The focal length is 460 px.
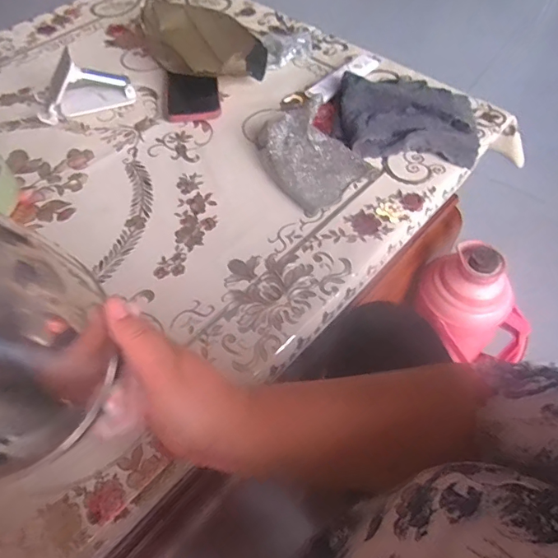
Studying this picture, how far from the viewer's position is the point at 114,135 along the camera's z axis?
2.154ft

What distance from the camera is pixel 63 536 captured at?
0.366 meters

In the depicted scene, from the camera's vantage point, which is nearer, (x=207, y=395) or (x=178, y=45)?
(x=207, y=395)

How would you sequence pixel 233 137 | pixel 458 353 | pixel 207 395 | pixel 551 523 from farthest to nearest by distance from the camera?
pixel 458 353 → pixel 233 137 → pixel 207 395 → pixel 551 523

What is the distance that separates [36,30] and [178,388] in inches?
33.16

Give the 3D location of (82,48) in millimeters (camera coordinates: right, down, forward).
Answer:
(-335, -393, 795)

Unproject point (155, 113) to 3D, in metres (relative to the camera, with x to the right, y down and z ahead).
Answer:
(-0.183, -0.244, 0.688)

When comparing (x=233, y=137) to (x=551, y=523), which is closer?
(x=551, y=523)

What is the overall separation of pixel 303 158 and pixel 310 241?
0.136 metres

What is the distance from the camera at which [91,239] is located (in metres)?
0.547

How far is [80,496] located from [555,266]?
142.8 cm

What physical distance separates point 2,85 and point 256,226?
0.508 meters

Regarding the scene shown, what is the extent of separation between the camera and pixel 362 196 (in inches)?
23.24

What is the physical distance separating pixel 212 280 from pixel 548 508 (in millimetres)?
374

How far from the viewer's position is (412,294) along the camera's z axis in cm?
78.0

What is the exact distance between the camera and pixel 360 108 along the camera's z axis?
651mm

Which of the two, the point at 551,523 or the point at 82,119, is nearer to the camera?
the point at 551,523

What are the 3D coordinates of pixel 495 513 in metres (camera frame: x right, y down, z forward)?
(0.109, 0.119, 0.232)

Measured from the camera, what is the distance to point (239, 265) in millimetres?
527

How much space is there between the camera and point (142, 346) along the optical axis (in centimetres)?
28.4

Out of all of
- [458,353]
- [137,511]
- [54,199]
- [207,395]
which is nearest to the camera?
[207,395]

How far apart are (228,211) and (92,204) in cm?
17.3

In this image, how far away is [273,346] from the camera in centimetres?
46.5
